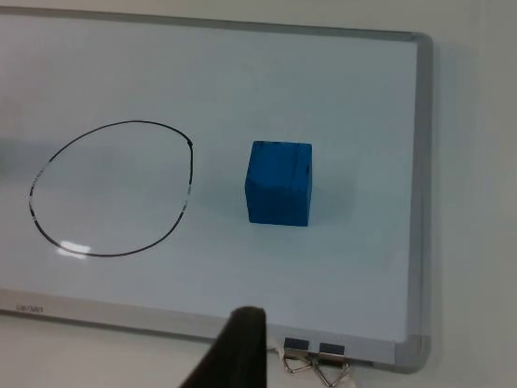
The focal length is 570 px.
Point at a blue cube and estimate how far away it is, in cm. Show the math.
Pixel: (280, 183)
Edges: (276, 224), (280, 142)
Apparent size = √((280 - 276)² + (224 - 142)²) = 82 px
True size ≈ 6.7 cm
Depth = focal length · true size / apparent size = 570 · 6.7 / 82 = 46.6 cm
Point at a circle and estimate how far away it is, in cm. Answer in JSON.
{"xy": [109, 188], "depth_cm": 50.0}
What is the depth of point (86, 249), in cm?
45.9
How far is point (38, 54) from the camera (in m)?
0.632
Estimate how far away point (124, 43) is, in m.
0.641
